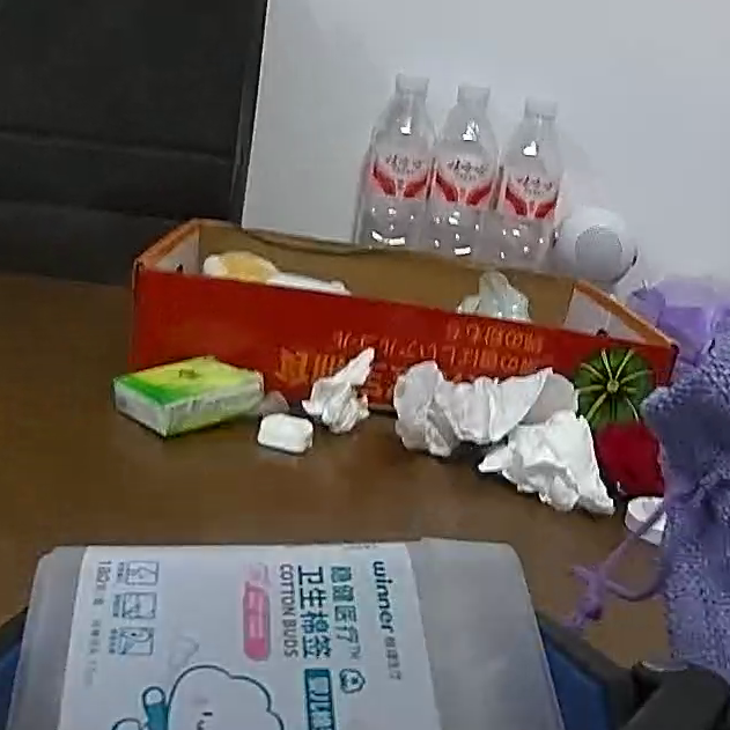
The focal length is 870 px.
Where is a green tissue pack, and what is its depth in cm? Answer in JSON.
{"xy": [187, 397], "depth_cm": 43.5}
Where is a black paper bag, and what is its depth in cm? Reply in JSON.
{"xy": [116, 96], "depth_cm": 71.8}
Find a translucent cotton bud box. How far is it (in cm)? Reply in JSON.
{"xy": [272, 686], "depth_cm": 11.5}
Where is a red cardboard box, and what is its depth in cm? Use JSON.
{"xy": [388, 327], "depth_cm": 48.5}
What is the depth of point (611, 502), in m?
0.407
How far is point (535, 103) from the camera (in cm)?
77.5
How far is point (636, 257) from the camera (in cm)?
84.8
